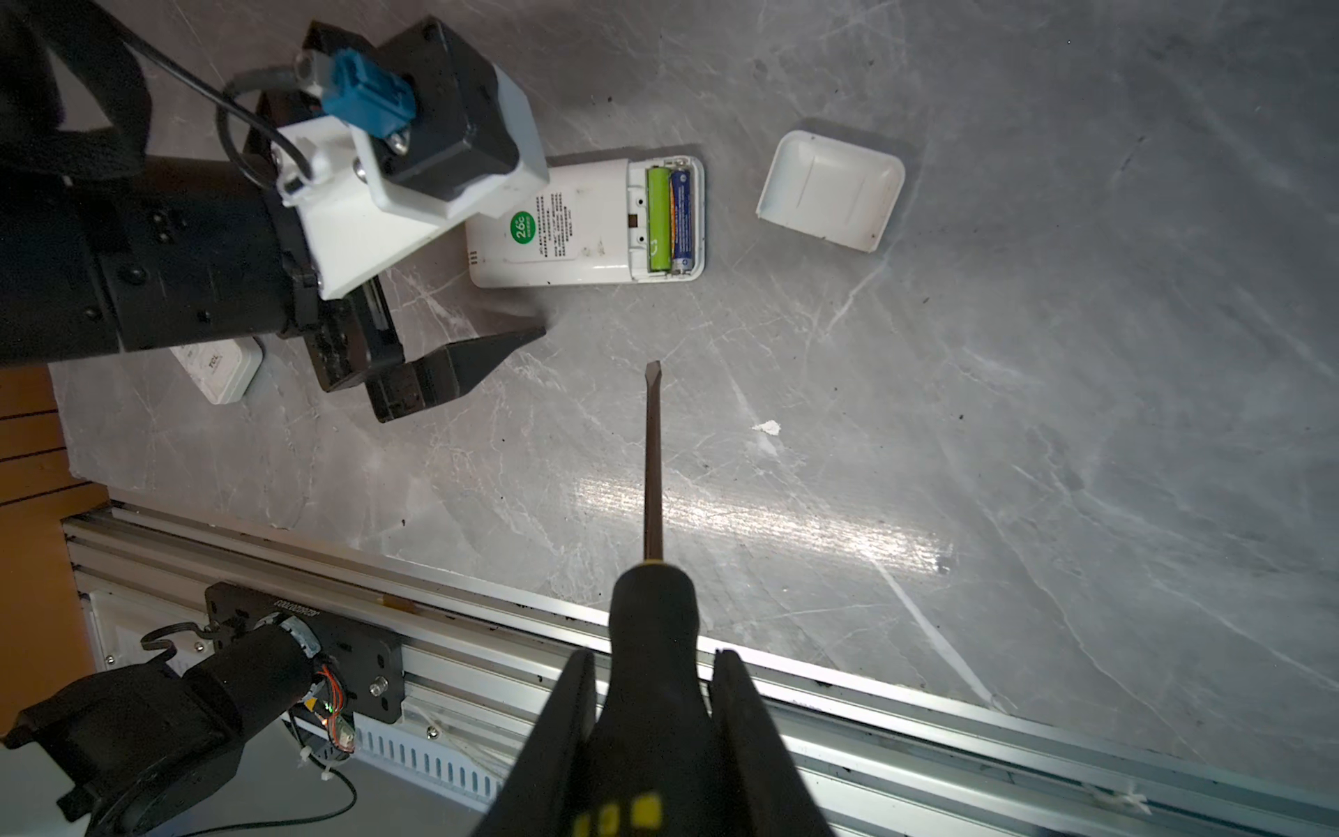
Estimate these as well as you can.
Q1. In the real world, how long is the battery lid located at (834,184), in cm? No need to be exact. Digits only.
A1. 6

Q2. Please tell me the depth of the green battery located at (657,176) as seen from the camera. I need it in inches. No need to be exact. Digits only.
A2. 9

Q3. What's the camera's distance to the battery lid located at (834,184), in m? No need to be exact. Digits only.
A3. 0.21

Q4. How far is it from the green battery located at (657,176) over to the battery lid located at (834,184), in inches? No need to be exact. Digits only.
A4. 3

